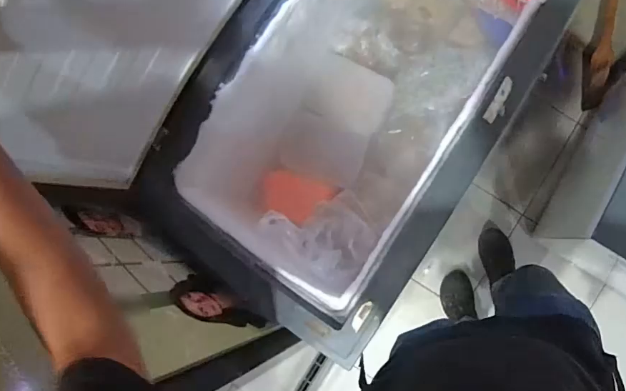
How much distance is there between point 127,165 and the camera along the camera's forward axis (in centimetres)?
84.9

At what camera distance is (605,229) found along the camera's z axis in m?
0.631

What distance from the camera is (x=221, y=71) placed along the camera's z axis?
0.897 meters

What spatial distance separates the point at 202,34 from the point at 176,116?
0.182m

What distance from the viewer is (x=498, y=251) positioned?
1.331 meters

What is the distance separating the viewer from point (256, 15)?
2.852 feet

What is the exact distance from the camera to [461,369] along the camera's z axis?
1.611 feet

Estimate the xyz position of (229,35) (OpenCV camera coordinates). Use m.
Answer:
(-0.188, -0.327, 0.869)

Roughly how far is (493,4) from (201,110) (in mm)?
674

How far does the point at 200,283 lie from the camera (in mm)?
866

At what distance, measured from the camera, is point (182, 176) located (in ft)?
3.052

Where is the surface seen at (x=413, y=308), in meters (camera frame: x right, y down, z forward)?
(0.309, 0.358, 1.330)

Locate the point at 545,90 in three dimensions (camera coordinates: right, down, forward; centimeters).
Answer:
(75.2, -35.5, 127.3)

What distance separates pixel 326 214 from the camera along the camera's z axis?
108.8cm
